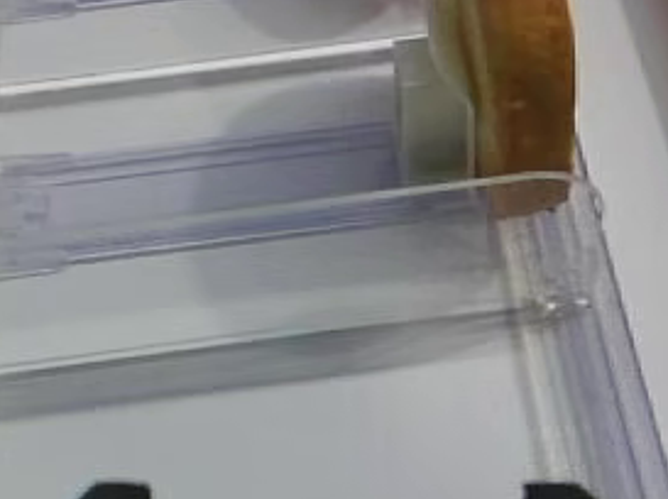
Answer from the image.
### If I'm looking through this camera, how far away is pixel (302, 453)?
0.304 metres.

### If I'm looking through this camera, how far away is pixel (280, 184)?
0.357 metres.

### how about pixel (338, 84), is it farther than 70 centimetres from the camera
No.

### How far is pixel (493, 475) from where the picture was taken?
0.297 metres.

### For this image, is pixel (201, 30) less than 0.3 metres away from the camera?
No.

